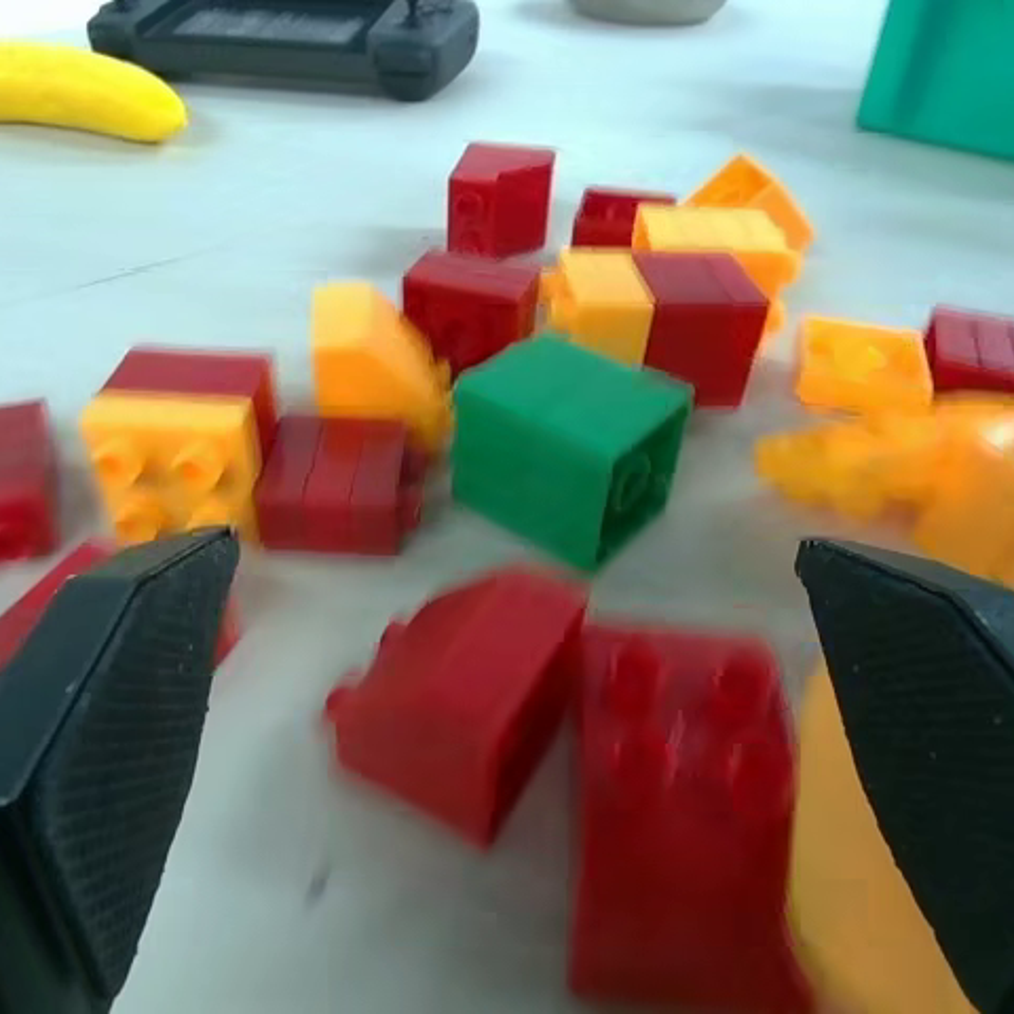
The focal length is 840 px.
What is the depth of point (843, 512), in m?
0.19
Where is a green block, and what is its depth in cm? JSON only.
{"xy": [567, 446], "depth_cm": 17.0}
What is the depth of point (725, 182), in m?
0.28
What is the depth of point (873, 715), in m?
0.09
